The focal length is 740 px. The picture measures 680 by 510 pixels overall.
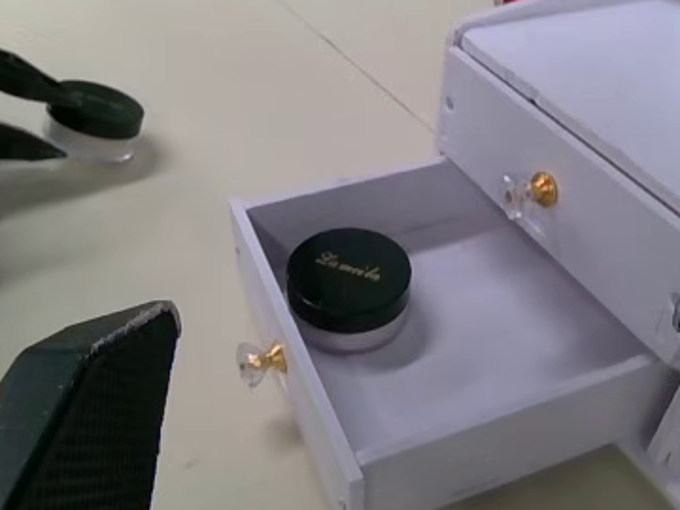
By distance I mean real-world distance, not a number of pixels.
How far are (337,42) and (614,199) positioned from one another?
36.6 centimetres

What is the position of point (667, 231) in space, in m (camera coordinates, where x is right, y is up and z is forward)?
(0.105, 0.008, 0.236)

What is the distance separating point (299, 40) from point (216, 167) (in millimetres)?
178

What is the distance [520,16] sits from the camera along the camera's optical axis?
326 millimetres

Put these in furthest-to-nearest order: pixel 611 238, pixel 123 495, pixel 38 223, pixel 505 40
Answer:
pixel 38 223, pixel 505 40, pixel 611 238, pixel 123 495

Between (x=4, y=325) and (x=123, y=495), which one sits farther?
(x=4, y=325)

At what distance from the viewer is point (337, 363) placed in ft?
1.05

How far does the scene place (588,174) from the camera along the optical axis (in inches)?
10.28

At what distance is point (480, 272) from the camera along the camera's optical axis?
357mm

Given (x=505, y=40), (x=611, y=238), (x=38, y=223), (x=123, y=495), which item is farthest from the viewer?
(x=38, y=223)

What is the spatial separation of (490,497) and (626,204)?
12.4cm

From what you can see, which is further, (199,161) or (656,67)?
(199,161)

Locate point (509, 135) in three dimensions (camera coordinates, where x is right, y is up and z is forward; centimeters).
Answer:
(6.7, 4.8, 29.6)

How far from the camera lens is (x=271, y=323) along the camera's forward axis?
12.07 inches

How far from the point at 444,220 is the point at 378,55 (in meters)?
0.23

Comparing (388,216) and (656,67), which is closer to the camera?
(656,67)

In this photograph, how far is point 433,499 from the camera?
0.26 meters

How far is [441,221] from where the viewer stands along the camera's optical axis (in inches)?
14.62

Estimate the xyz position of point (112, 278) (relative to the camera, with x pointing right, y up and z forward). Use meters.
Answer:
(-0.111, -0.011, 0.371)

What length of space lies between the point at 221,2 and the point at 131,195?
267 millimetres

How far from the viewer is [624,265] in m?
0.26

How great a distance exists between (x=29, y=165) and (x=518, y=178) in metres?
0.29

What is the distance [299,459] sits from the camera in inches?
11.74
